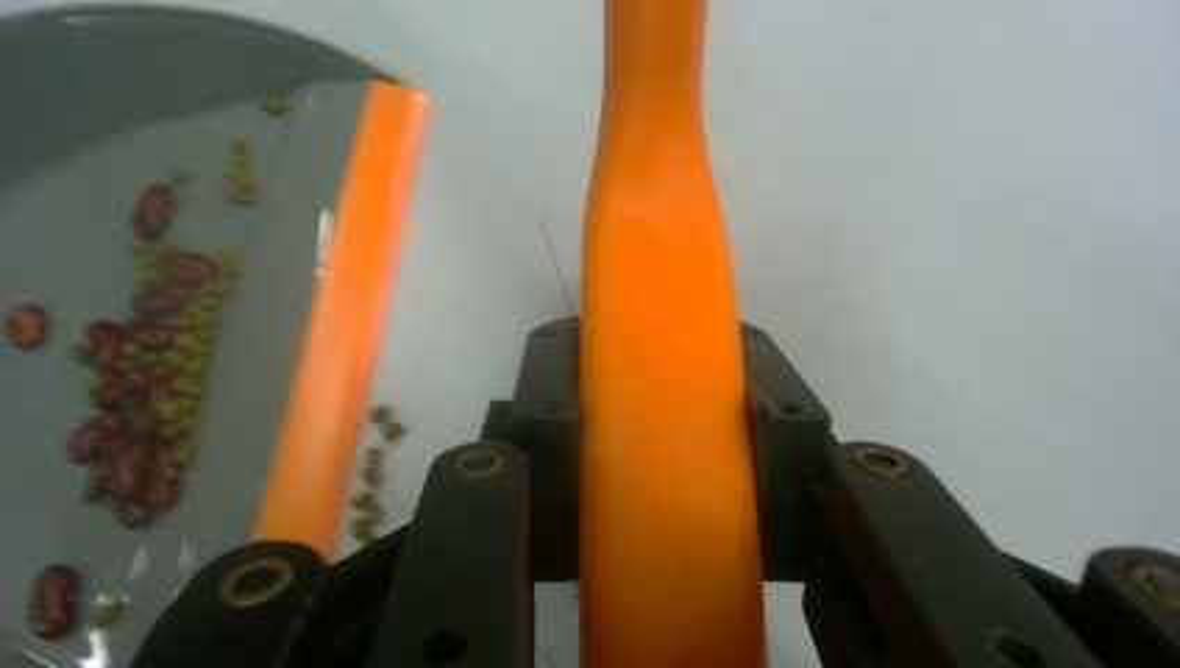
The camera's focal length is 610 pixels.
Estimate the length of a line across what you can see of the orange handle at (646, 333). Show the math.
Actual size ≈ 2.2 cm
Opposite edges: (583, 335), (736, 331)
Size in pixels = √((736 − 583)² + (335 − 331)²) = 153 px
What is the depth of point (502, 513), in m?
0.063
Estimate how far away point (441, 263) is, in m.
0.166
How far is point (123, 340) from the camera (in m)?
0.166
